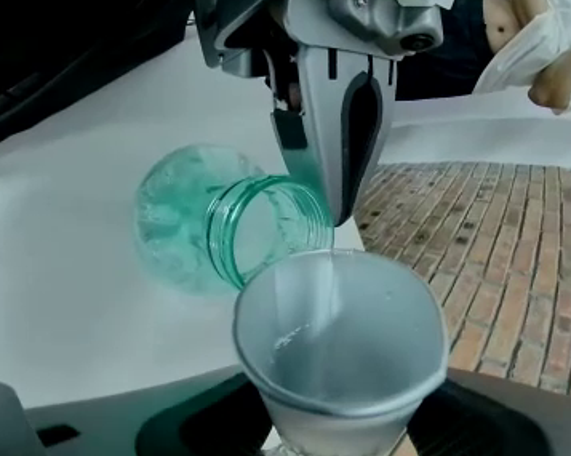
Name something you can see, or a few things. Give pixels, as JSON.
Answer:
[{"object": "cup", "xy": [338, 359]}, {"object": "jar", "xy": [221, 226]}]

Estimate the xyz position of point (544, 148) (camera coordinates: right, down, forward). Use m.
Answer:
(1.013, -0.356, 0.609)

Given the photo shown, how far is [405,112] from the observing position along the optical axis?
1.08m

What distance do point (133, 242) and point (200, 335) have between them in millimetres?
157

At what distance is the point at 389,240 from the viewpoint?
708mm

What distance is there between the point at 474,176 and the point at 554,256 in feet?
1.74

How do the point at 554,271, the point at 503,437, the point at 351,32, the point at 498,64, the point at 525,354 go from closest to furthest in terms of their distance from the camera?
1. the point at 503,437
2. the point at 351,32
3. the point at 525,354
4. the point at 554,271
5. the point at 498,64

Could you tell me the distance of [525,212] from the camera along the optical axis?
20.34 inches

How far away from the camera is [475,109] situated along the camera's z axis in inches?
31.01

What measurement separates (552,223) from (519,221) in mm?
104

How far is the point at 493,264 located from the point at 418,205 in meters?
0.39

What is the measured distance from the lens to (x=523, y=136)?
0.66m

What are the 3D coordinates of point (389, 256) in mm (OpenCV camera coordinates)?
(300, 83, 652)

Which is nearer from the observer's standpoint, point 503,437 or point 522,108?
point 503,437

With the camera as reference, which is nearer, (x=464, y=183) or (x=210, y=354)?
(x=210, y=354)

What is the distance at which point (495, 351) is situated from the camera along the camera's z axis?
0.30 meters

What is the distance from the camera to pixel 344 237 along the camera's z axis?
0.49 m

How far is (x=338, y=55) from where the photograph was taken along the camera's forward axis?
96 mm
